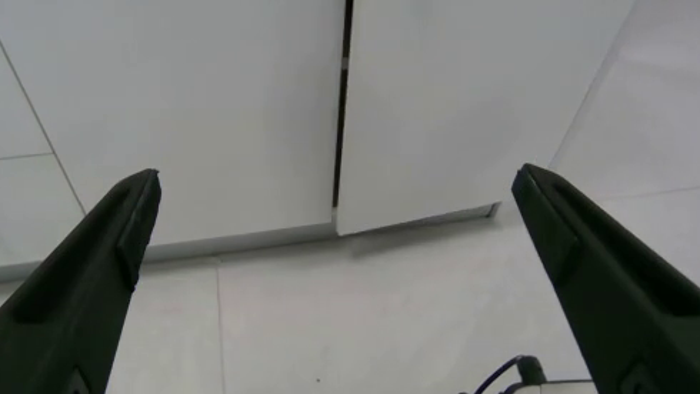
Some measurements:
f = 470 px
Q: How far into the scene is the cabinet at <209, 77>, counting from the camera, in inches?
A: 23.4in
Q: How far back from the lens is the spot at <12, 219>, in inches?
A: 26.2in
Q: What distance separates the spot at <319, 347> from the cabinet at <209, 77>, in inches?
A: 18.4in
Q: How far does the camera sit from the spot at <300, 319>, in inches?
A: 32.2in
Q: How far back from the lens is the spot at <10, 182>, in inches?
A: 24.5in
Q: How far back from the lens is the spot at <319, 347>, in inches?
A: 31.0in
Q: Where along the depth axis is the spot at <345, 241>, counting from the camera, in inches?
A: 36.9in
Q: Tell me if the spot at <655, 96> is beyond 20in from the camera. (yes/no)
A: yes
